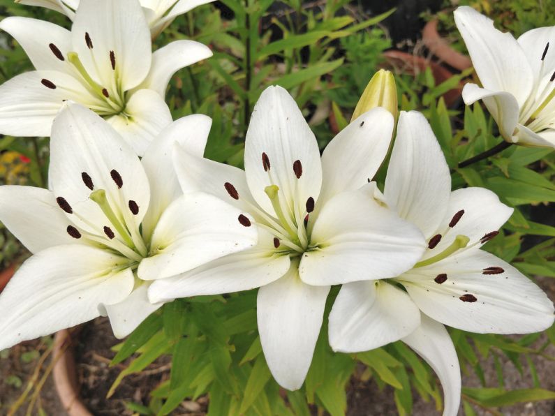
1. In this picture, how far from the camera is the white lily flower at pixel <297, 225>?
41.6 centimeters
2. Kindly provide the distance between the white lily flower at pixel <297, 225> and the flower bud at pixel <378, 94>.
9.6 centimeters
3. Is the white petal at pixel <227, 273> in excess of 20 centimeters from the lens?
Yes
